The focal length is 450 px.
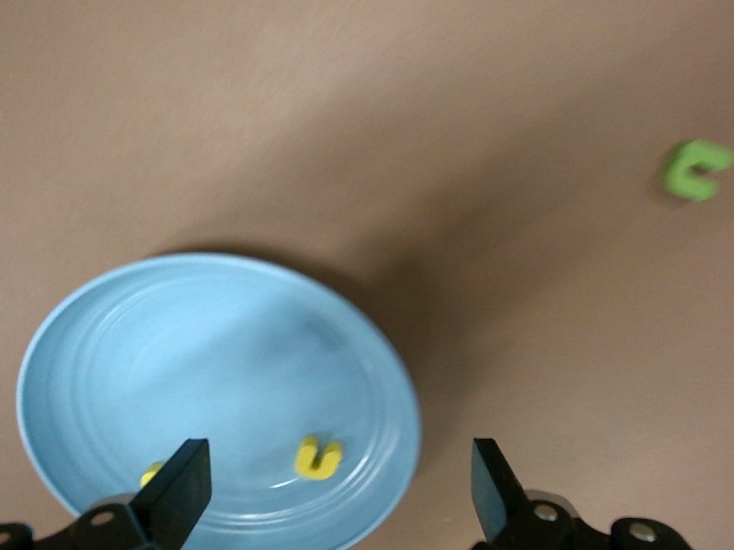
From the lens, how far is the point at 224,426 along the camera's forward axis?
24.3 centimetres

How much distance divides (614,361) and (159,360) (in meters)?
0.243

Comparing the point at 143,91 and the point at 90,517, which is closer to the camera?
the point at 90,517

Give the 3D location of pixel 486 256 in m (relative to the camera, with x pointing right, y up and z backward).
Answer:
(0.057, 0.012, -0.219)

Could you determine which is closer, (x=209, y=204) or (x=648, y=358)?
(x=209, y=204)

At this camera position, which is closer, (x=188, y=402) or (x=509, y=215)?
(x=509, y=215)

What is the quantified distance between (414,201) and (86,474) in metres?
0.226

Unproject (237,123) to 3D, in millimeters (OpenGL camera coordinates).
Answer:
(-58, 69, -194)

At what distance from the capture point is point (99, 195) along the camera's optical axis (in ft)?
0.665

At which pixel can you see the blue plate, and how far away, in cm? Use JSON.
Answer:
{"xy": [207, 344], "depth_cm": 22.5}

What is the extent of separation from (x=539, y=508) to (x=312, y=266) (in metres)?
0.145

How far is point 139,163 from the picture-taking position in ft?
0.650

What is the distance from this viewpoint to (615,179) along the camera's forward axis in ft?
0.683

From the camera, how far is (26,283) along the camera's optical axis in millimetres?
216

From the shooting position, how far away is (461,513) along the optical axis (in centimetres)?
27.9

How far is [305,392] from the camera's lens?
236 millimetres

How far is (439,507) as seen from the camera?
276 mm
